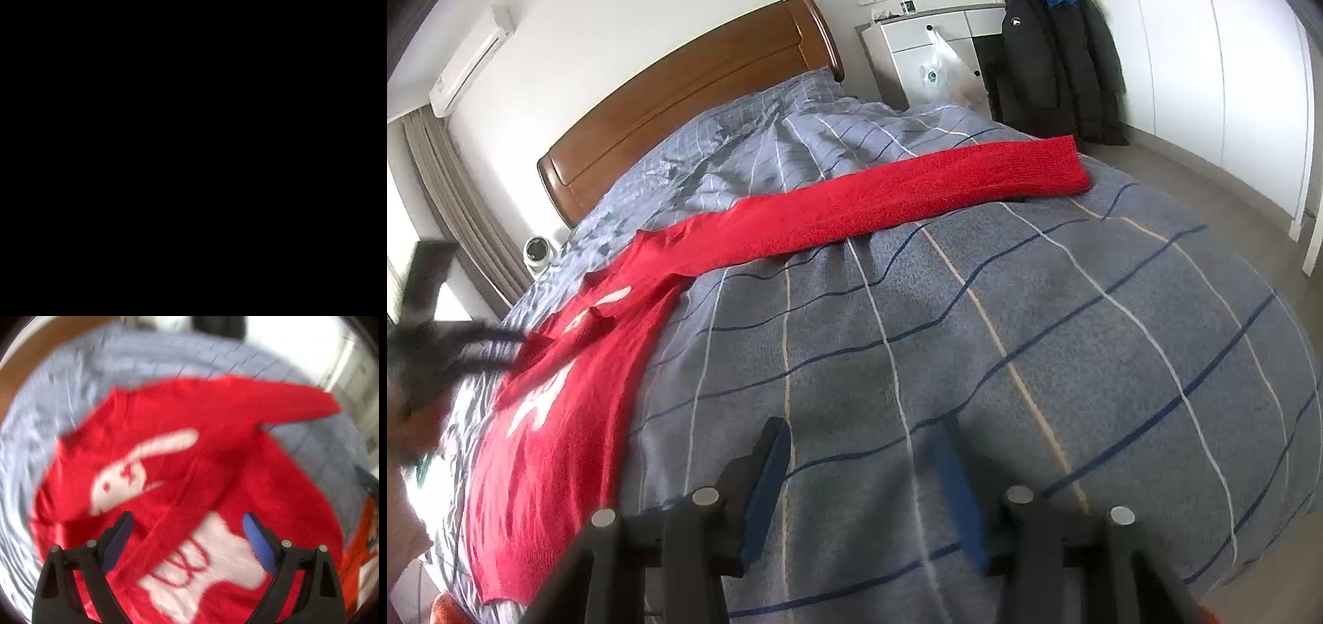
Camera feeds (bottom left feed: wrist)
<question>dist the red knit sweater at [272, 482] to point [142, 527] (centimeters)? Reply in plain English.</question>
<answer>The 3D distance between the red knit sweater at [272, 482] and point [142, 527] comes to 17.9 cm.</answer>
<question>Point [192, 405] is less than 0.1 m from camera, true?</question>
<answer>No.</answer>
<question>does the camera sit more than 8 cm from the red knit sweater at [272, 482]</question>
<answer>Yes.</answer>
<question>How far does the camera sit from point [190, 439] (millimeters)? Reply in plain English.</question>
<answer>The distance between the lens and point [190, 439] is 203 mm.</answer>
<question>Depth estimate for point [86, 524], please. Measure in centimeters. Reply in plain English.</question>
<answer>Looking through the camera, point [86, 524] is about 14.6 cm away.</answer>
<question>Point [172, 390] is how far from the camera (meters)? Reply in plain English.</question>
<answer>The z-distance from the camera to point [172, 390] is 0.245 m.</answer>
